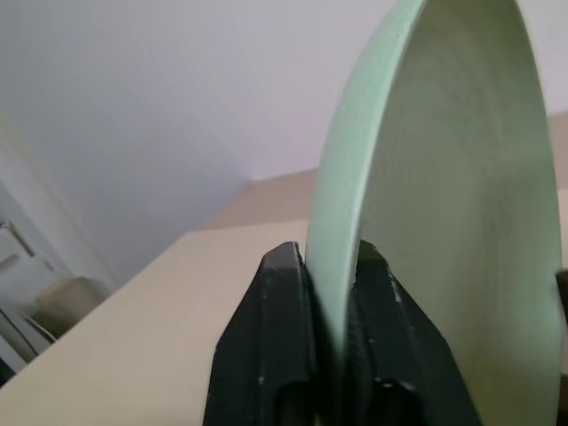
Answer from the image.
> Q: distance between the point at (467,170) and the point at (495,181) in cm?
Around 2.4 centimetres, point to point.
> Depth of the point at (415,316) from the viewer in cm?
6.4 centimetres.
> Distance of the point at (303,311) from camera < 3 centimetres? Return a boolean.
false
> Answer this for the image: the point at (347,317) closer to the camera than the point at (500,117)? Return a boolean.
true
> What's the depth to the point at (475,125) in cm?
Estimated at 16.9 centimetres.
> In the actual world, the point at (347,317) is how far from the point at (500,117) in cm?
Looks like 14.8 centimetres.
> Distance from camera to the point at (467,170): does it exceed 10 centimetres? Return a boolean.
true
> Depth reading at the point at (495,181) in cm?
It's roughly 18.7 centimetres from the lens.
